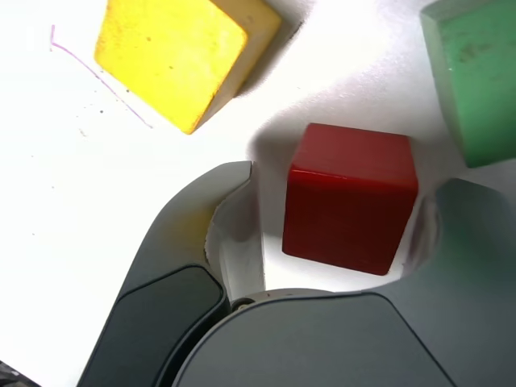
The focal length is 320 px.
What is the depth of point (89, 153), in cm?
18.4
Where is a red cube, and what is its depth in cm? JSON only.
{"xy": [350, 197], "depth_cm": 9.9}
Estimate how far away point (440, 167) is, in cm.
12.6
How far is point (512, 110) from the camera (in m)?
0.074
